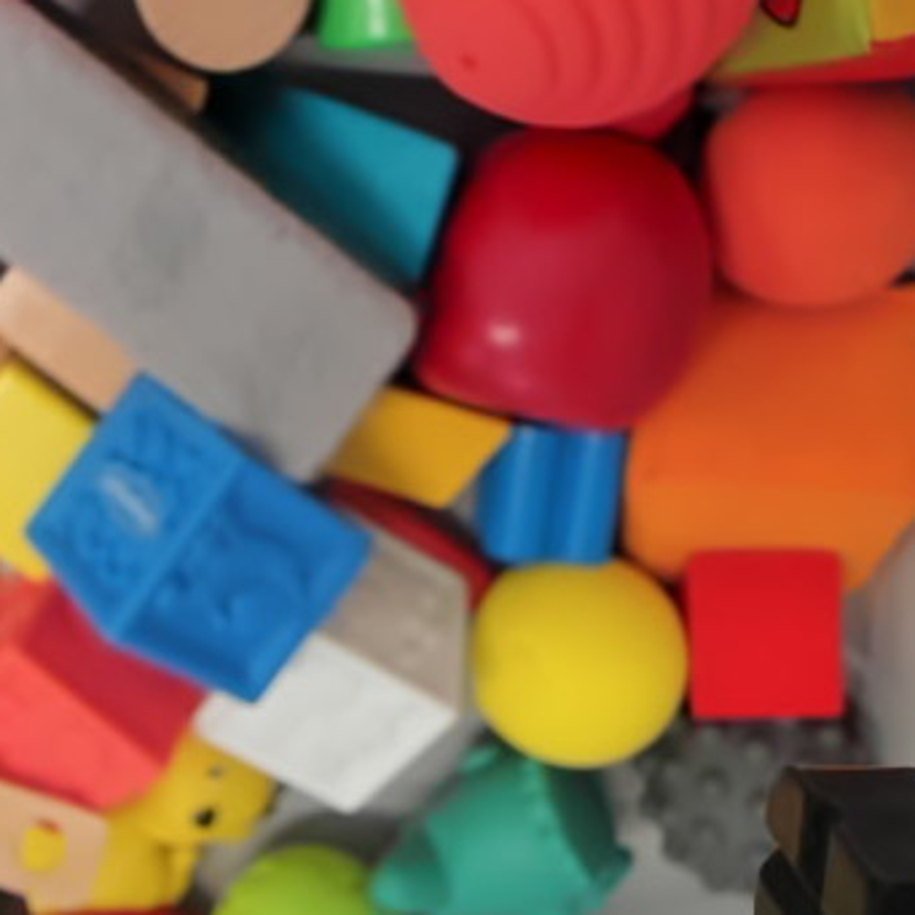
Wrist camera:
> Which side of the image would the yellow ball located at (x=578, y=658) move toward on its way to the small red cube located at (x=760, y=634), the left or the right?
right
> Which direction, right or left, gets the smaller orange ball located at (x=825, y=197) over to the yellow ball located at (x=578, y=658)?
left
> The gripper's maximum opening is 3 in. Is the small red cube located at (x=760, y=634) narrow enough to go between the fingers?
yes
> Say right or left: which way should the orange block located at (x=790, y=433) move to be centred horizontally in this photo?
left
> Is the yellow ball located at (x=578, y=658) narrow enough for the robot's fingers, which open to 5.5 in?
yes
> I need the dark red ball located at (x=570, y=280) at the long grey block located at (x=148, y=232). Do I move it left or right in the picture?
left
